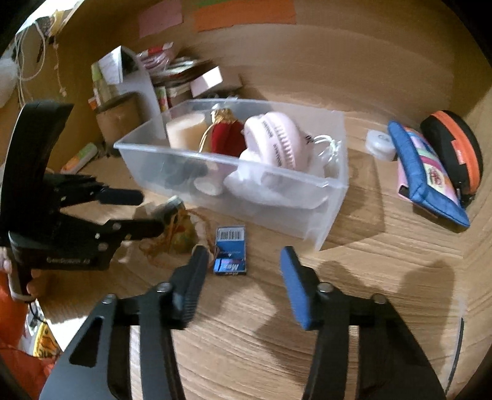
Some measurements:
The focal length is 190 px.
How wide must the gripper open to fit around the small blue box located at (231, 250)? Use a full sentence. The real width of the small blue box located at (231, 250) is roughly 2.5 centimeters.
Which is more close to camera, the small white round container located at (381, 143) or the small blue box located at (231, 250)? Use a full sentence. In the depth comparison of the small white round container located at (381, 143) and the small blue box located at (231, 250), the closer one is the small blue box.
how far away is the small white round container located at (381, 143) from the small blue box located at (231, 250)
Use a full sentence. A string stretched from the small blue box located at (231, 250) to the small white round container located at (381, 143) would measure 29.8 centimeters.
